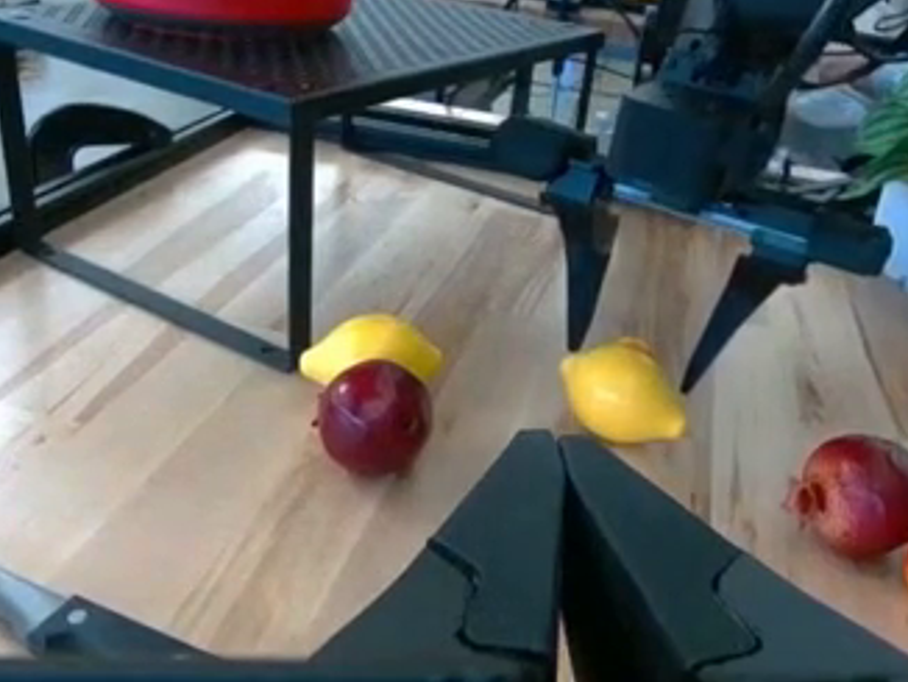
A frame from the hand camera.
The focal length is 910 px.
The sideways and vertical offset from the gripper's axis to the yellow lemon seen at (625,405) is 6.0 cm right and 11.6 cm down.
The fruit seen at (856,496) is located 28.8 cm from the end effector's fingertips.
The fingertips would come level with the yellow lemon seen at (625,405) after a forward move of 28.0 cm.
